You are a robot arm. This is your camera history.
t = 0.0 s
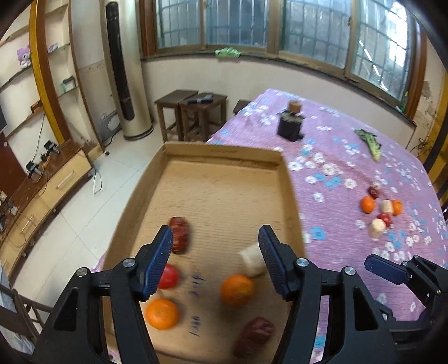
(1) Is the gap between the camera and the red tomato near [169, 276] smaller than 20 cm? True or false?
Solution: True
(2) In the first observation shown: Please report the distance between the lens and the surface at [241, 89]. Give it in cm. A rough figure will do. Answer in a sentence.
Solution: The scene depth at the surface at [241, 89] is 128 cm.
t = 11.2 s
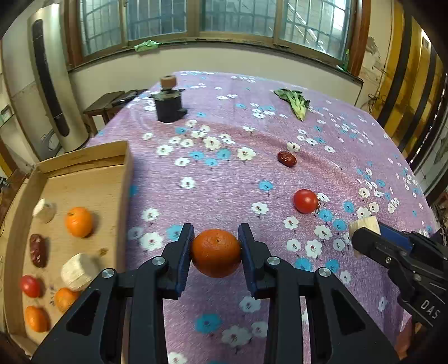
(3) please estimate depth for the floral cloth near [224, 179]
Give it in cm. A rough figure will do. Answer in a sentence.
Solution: The floral cloth near [224, 179] has a depth from the camera of 23 cm.
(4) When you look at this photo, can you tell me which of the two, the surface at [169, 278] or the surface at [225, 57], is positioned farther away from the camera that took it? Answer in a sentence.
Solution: Checking the surface at [169, 278] against the surface at [225, 57], the farther from the camera turns out to be the surface at [225, 57].
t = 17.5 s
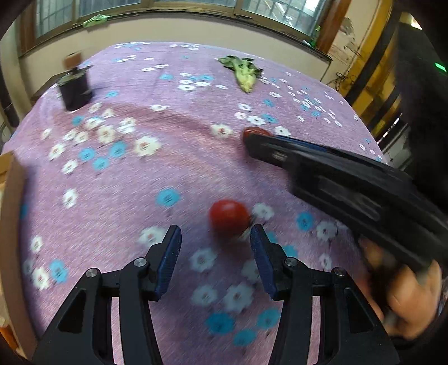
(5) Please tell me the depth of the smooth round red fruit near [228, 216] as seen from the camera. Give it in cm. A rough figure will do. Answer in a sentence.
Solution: The distance from the camera to the smooth round red fruit near [228, 216] comes out to 13 cm.
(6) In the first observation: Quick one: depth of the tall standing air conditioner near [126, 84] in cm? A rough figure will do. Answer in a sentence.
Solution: The depth of the tall standing air conditioner near [126, 84] is 129 cm.
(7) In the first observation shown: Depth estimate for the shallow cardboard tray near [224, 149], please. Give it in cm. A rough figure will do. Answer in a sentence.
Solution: The z-distance from the camera to the shallow cardboard tray near [224, 149] is 28 cm.
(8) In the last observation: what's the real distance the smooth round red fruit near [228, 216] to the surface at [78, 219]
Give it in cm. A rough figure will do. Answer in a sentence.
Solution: In the real scene, the smooth round red fruit near [228, 216] and the surface at [78, 219] are separated by 14 cm, point to point.
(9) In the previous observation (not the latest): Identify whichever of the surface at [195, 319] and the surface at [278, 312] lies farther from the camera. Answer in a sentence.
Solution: Comparing the surface at [278, 312] and the surface at [195, 319], the more distant object is the surface at [195, 319].
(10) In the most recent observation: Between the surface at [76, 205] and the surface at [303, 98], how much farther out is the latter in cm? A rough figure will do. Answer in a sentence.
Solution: With the surface at [76, 205] set to zero depth, the surface at [303, 98] sits at 22 cm.
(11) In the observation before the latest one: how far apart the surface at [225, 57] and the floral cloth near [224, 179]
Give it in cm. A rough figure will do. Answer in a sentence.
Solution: The segment joining the surface at [225, 57] and the floral cloth near [224, 179] has a length of 118 cm.
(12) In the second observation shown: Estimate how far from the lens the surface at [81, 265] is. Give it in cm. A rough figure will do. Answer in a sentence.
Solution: In camera coordinates, the surface at [81, 265] has a depth of 11 cm.
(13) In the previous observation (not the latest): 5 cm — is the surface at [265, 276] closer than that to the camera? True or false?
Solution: False
